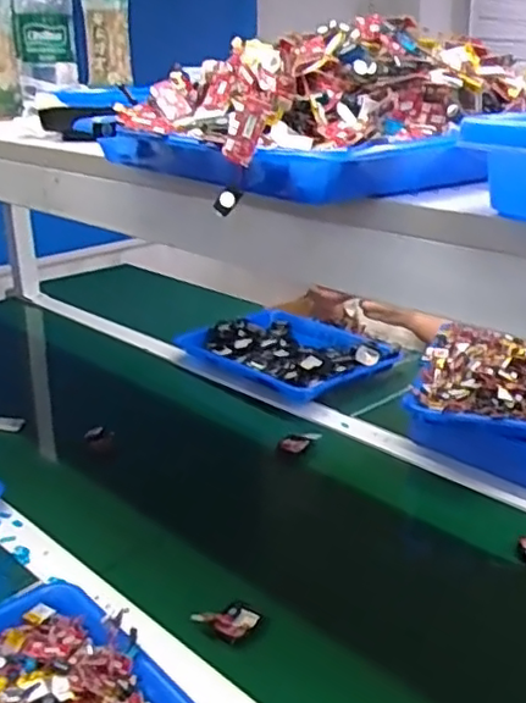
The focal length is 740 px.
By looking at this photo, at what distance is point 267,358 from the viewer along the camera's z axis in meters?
1.147

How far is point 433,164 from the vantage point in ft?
1.225

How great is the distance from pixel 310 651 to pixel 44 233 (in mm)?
1277

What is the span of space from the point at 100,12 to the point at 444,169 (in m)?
0.770

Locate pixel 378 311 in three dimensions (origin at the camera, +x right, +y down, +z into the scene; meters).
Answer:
(0.199, -0.069, 1.247)

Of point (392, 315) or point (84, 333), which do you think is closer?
point (392, 315)

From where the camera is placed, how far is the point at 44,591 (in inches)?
26.95

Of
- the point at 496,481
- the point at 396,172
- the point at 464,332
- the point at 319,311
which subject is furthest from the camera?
the point at 319,311

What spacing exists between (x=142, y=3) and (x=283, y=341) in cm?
97.9

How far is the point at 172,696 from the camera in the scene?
586mm

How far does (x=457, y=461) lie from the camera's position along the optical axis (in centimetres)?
89.7

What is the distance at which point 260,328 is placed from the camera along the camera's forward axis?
124.5 centimetres

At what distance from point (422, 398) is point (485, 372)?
82 mm

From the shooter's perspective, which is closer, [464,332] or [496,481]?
[496,481]

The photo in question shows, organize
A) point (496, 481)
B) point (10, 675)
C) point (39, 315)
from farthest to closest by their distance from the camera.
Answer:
point (39, 315) → point (496, 481) → point (10, 675)

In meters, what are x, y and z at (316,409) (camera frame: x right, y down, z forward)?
(0.077, 0.081, 1.037)

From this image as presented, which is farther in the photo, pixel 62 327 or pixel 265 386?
pixel 62 327

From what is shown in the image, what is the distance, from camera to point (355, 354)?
1.108 m

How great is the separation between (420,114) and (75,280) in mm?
1316

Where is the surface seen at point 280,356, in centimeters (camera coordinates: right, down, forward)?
(2.8, 0.8, 115.8)

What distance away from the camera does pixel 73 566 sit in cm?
78.2

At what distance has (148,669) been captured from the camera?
597mm

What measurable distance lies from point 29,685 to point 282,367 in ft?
2.079
